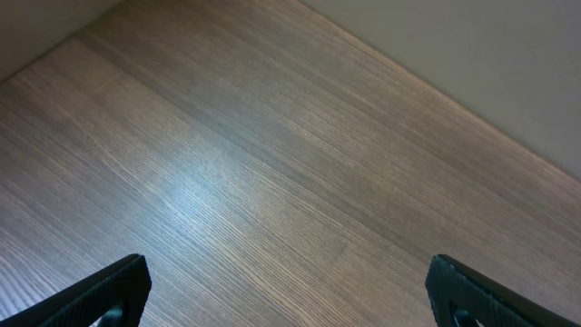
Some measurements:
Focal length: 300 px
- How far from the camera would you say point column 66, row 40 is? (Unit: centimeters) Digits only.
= 40.8
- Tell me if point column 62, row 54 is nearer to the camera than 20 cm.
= nope
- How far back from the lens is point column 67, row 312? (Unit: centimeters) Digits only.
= 6.2
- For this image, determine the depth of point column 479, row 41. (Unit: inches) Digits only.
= 14.3
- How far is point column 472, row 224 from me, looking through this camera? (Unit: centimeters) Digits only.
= 37.5
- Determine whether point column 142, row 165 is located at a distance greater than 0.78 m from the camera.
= nope
